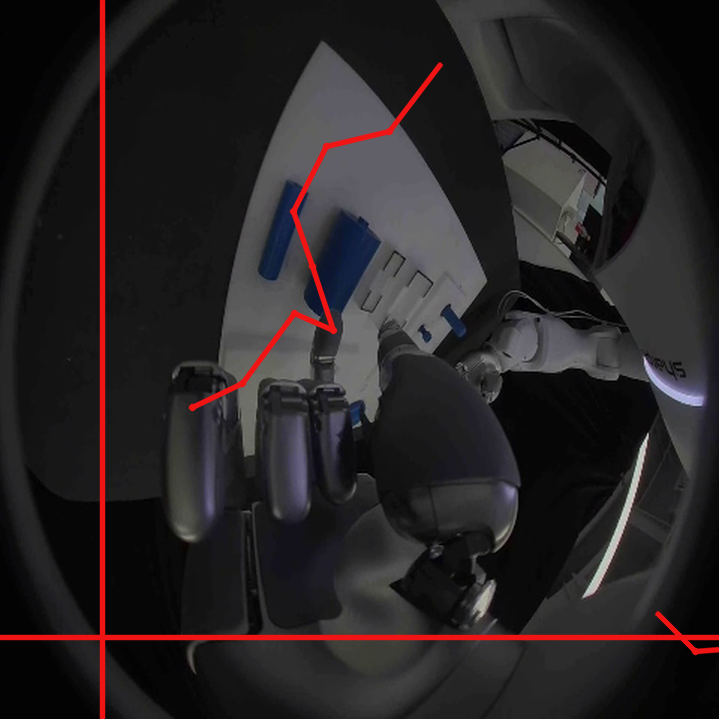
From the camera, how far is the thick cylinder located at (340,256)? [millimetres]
125 millimeters, roughly.
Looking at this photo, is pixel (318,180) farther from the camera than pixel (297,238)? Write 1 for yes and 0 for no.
0
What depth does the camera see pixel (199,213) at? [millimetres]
Depth: 80 millimeters.
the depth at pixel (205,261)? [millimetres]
Depth: 99 millimeters.
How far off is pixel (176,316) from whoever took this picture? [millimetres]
107 millimeters from the camera.
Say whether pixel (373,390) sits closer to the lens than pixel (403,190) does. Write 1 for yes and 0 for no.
0
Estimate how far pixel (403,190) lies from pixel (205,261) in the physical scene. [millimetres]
Estimated: 142 millimeters.
